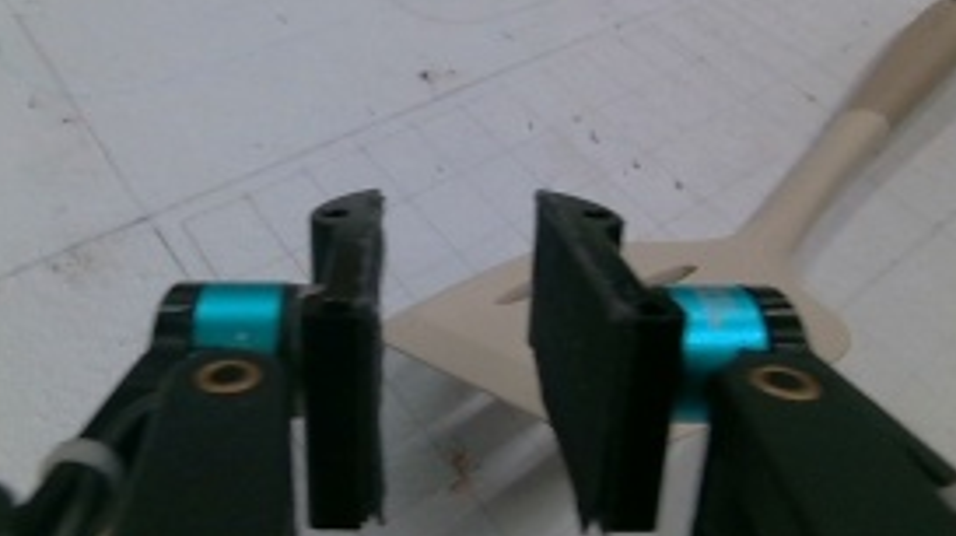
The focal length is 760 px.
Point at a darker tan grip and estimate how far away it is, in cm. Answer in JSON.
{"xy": [933, 40], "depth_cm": 27.9}
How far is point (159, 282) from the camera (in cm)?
19.1
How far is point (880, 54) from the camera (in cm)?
29.4
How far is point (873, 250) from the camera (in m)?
0.224
